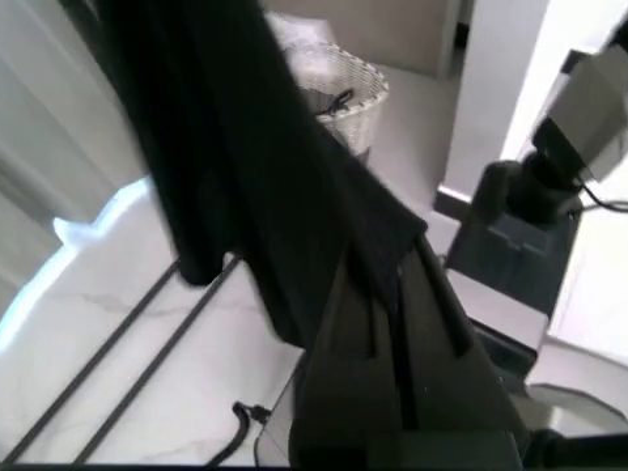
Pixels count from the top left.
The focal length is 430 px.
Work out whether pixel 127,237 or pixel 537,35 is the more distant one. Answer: Pixel 127,237 is further away.
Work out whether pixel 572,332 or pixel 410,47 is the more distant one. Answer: Pixel 410,47 is further away.
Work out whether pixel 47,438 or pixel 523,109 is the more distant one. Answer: Pixel 47,438 is further away.
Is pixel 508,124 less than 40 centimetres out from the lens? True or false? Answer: False.
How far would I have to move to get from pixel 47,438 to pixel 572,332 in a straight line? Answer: Approximately 125 centimetres.
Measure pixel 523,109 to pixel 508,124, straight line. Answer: Roughly 7 centimetres.
